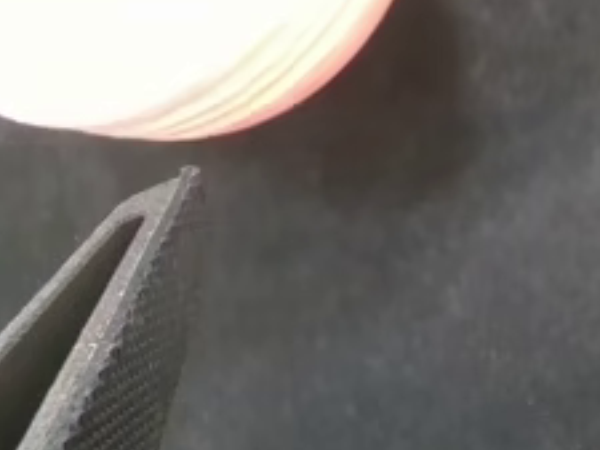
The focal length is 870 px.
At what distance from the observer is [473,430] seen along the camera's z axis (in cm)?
22.9

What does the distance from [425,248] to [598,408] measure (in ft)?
0.222

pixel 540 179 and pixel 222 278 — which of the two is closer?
pixel 540 179

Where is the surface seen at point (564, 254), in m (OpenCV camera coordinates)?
(0.074, 0.008, 0.235)

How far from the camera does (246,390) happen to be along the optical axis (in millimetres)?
258

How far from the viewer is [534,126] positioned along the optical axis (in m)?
0.251

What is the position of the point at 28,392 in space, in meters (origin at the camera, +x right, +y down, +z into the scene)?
(-0.028, 0.018, 0.098)

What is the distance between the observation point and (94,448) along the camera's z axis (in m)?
0.094

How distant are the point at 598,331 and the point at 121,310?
15.8cm

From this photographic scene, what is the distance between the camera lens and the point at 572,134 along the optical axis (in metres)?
0.245

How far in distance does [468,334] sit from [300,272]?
0.055 meters

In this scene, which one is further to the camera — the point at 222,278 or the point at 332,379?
the point at 222,278

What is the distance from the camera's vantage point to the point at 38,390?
99 mm

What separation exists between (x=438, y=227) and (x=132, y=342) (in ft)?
0.526

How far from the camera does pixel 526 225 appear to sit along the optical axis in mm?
242

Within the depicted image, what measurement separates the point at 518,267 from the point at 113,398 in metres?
0.162

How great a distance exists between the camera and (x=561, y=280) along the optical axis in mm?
233

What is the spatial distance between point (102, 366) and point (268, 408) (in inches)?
6.42

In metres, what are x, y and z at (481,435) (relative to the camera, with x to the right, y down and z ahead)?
(0.049, 0.057, 0.227)

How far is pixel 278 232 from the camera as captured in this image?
0.271 meters
